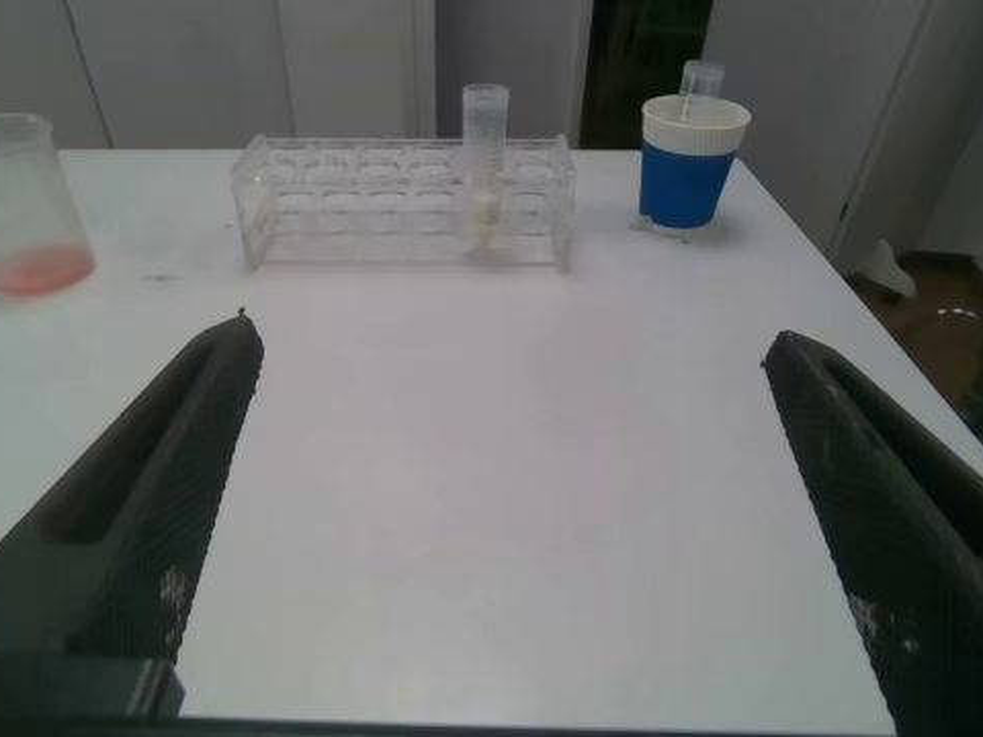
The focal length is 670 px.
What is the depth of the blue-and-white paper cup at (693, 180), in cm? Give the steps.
Real size ≈ 9.6 cm
Edge pixels: (692, 227), (697, 98)
Size in pixels = √((697 - 692)² + (227 - 98)²) = 129 px
Depth = focal length × real size / size in pixels = 670 × 9.6 / 129 = 49.9 cm
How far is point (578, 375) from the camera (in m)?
0.391
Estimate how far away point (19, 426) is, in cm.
35.9
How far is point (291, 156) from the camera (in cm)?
50.3
